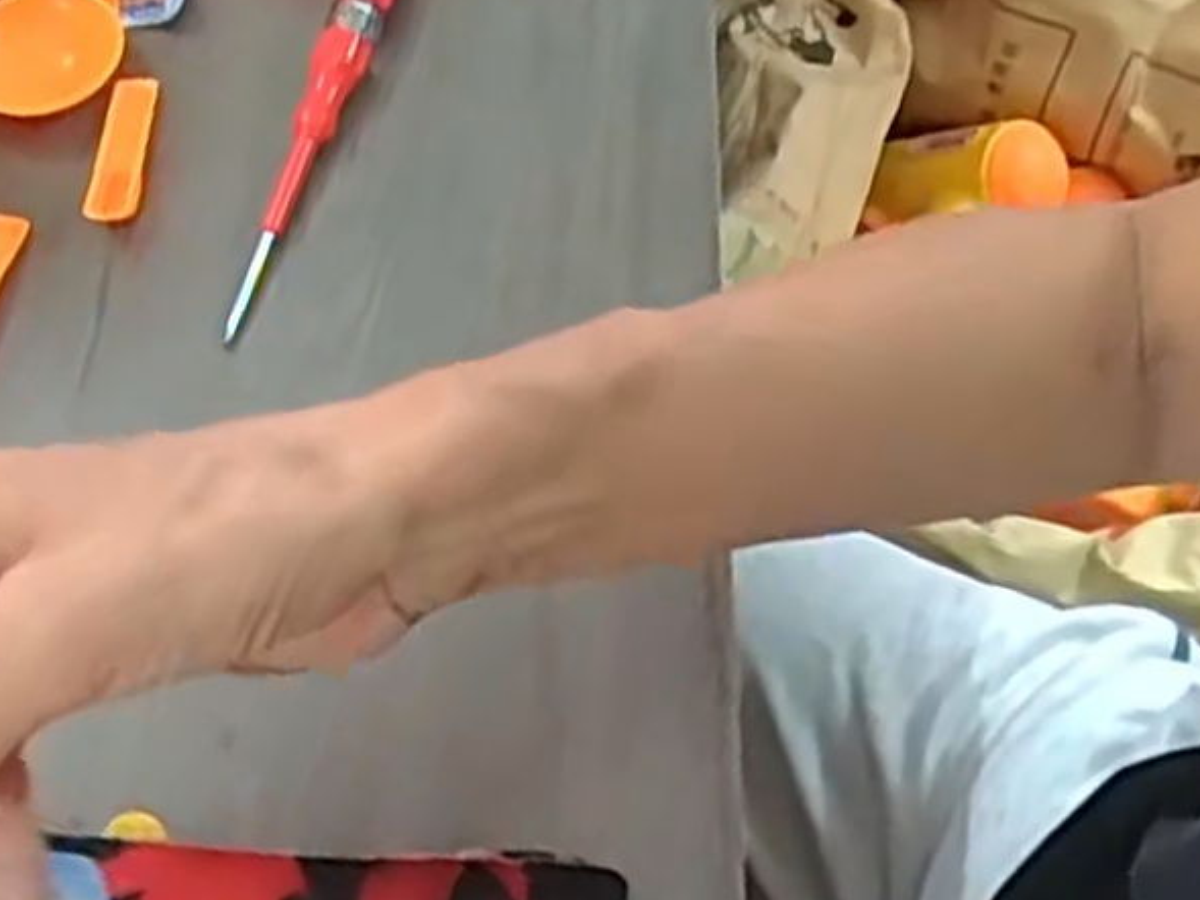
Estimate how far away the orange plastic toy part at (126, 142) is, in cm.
47.2
